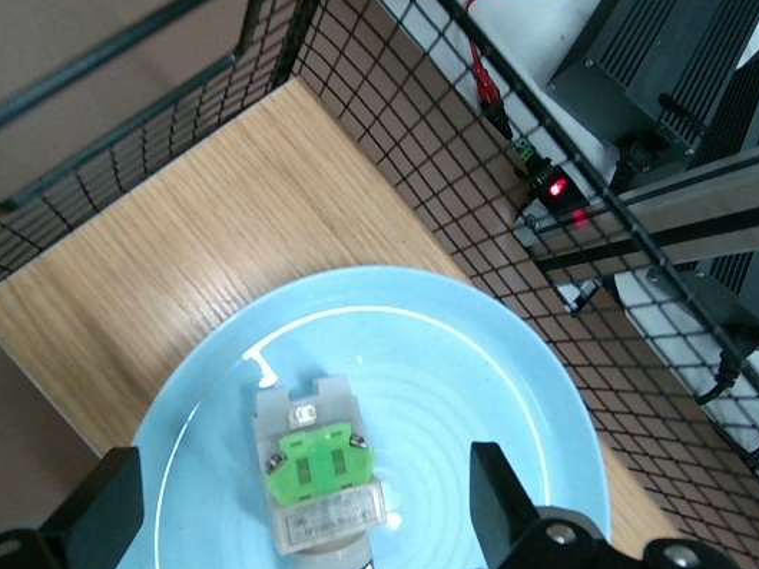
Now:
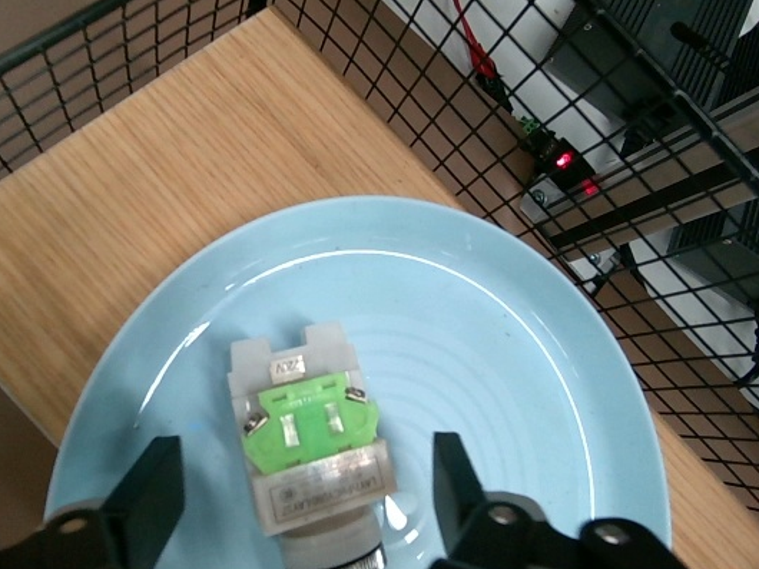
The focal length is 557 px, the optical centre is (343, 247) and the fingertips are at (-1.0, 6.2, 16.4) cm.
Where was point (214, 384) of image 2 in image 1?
[239, 422]
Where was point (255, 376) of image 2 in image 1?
[276, 422]
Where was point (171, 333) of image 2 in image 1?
[205, 378]
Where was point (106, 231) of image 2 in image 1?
[151, 285]
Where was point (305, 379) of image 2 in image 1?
[317, 426]
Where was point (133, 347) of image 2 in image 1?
[175, 391]
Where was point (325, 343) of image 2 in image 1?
[334, 395]
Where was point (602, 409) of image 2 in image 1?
[562, 446]
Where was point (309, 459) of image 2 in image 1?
[318, 494]
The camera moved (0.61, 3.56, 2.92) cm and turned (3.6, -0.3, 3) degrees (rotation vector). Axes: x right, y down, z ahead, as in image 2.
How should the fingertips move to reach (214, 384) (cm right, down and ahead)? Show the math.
Same point in image 1: (239, 422)
Lens distortion: small
Corrected for the turn = (239, 422) rotated by (-3.6, 0.3, -3) degrees = (250, 466)
Parallax in y = 466 - 384 = 82 px
Pixels from centre = 466 - 247 = 219 px
Depth = (focal length * move down - pixels from centre * move ahead) / parallax = (557 * 3.56 - 219 * 2.92) / 82 = (1982.92 - 639.48) / 82 = 1343.44 / 82 = 16.4 cm
Right of the camera = (x - centre x) * depth / focal length = (214 - 343) * 16.4 / 557 = -3.8 cm
Down from the camera = (y - centre y) * depth / focal length = (384 - 247) * 16.4 / 557 = 4.0 cm
Offset = (right, down, depth) - fingertips = (-3.8, 4.0, 16.4) - (-1.0, 6.2, 16.4) = (-2.8, -2.2, 0.0) cm
Is that point where the fingertips would close? no
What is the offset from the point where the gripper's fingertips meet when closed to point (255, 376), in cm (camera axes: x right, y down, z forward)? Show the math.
Same point in image 1: (276, 422)
Lens distortion: small
Corrected for the turn = (276, 422) rotated by (-3.6, 0.3, -3) degrees = (288, 464)
Parallax in y = 464 - 376 = 88 px
Pixels from centre = 464 - 247 = 217 px
Depth = (focal length * move down - pixels from centre * move ahead) / parallax = (557 * 3.56 - 217 * 2.92) / 88 = (1982.92 - 633.64) / 88 = 1349.28 / 88 = 15.3 cm
Right of the camera = (x - centre x) * depth / focal length = (255 - 343) * 15.3 / 557 = -2.4 cm
Down from the camera = (y - centre y) * depth / focal length = (376 - 247) * 15.3 / 557 = 3.5 cm
Offset = (right, down, depth) - fingertips = (-2.4, 3.5, 15.3) - (-1.0, 6.2, 16.4) = (-1.4, -2.7, -1.1) cm
Is that point where the fingertips would close? no
